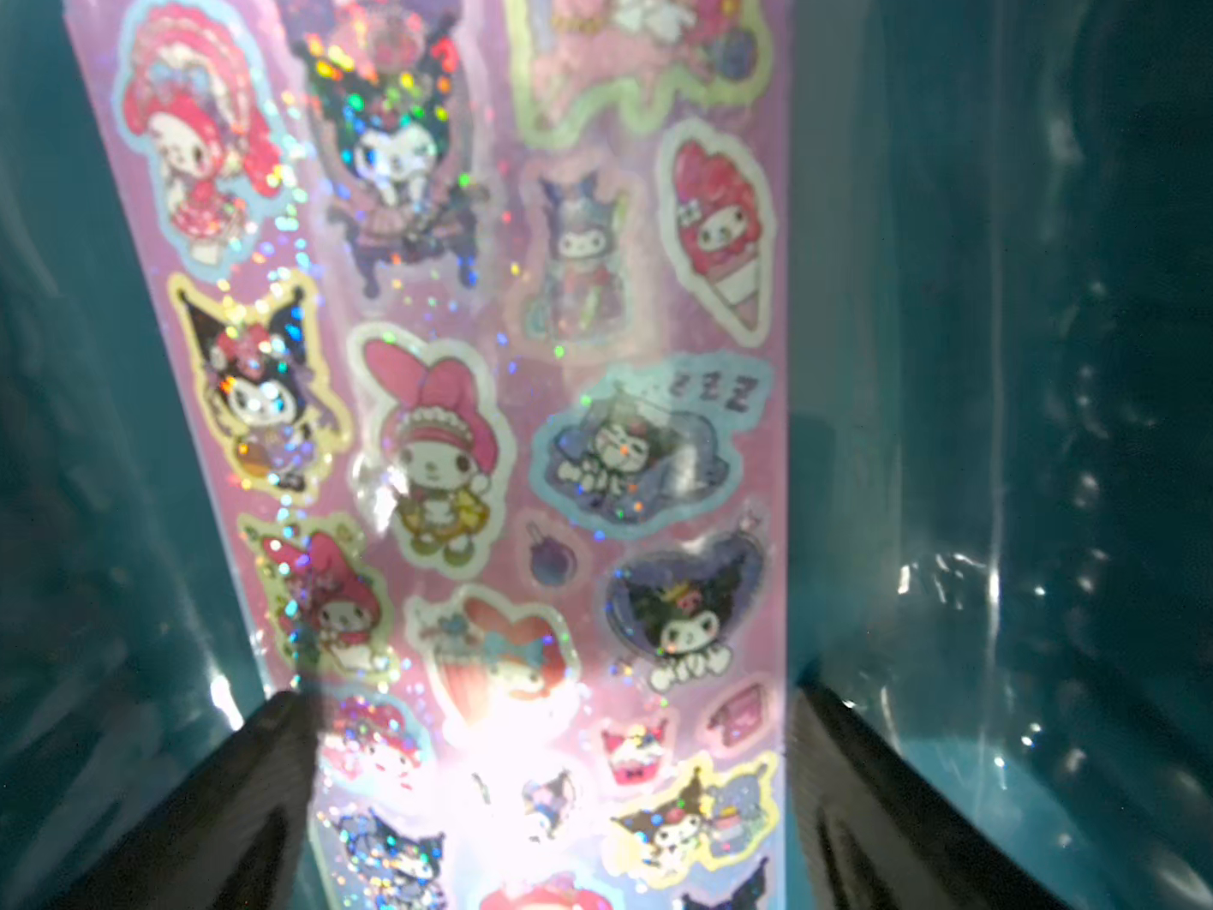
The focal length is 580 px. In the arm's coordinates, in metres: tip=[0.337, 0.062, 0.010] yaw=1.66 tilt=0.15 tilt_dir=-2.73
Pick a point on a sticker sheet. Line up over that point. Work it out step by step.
Sticker sheet: at (441, 98)
Spot straight below the gripper: (542, 719)
Error right in the image ≈ -0.012 m
Error up in the image ≈ 0.086 m
Image right, in the arm's axes = (cos(yaw), sin(yaw)) = (cos(1.66), sin(1.66)) = (-0.089, 0.996)
Image up, in the arm's axes = (-sin(yaw), cos(yaw)) = (-0.996, -0.089)
Move = error right × image right + error up × image up = -0.012 × (-0.089, 0.996) + 0.086 × (-0.996, -0.089) = (-0.085, -0.020) m
Goal = tip + move = (0.337, 0.062) + (-0.085, -0.020) = (0.252, 0.042) m
Distance to move = √((-0.085)² + (-0.020)²) = 0.087 m
Lined up before moving (within 0.02 m)? 0.087 ≥ 0.02, so no
